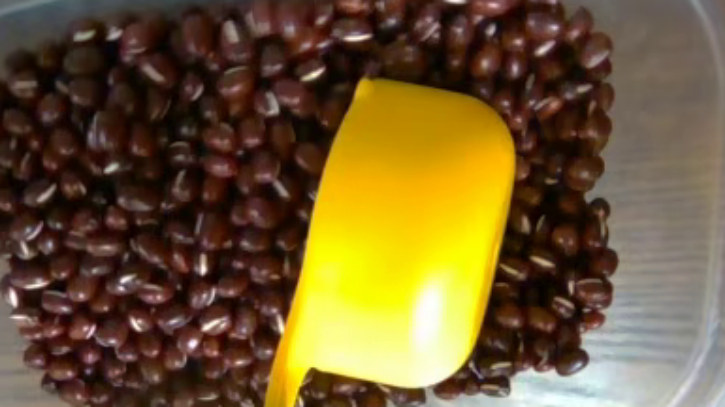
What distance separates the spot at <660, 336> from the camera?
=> about 0.186 metres
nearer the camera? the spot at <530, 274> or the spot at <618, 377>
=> the spot at <530, 274>
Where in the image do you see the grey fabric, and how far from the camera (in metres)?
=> I'd need a view that shows the grey fabric, and this one doesn't.
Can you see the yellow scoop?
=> yes
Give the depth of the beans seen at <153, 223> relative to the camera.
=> about 0.119 metres
